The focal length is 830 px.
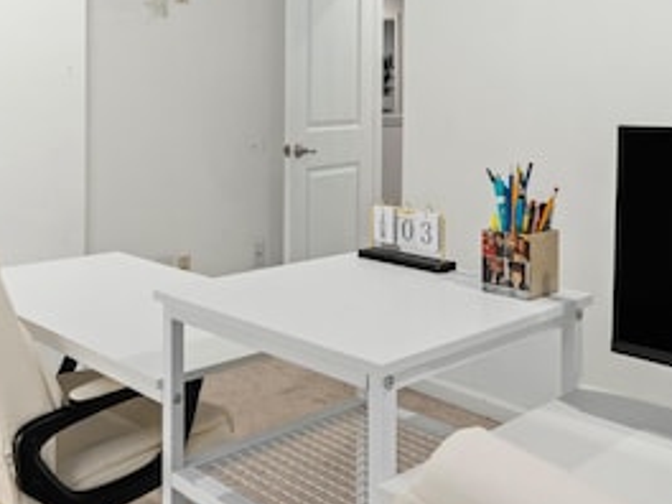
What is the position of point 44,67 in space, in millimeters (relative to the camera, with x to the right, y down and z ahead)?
(-1046, -663, 2871)

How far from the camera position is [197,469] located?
1573mm

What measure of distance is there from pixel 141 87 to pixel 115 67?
0.54 ft

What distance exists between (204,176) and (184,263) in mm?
442

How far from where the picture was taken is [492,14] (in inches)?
123

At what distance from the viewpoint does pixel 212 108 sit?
4.12 metres

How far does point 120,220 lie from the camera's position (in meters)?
3.85

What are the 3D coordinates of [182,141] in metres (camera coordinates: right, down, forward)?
(-0.76, -0.55, 4.02)

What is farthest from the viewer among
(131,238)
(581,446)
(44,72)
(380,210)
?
(131,238)

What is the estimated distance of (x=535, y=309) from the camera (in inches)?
57.4

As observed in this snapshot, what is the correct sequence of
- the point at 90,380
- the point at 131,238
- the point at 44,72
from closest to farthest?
the point at 90,380, the point at 44,72, the point at 131,238

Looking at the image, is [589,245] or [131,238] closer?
[589,245]

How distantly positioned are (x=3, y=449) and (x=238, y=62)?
9.56 feet

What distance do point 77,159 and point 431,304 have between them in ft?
6.44

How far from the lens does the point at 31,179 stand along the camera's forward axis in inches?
114

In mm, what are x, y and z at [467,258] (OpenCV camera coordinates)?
(513, 12, 3331)

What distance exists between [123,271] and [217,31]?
2199 mm

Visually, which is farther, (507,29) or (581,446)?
(507,29)

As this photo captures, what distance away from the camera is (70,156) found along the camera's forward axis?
300 centimetres

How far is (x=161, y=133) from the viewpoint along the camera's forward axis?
3.93 meters

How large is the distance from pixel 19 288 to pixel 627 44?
205cm

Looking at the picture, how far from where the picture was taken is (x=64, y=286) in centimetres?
206

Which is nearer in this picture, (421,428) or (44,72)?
(421,428)
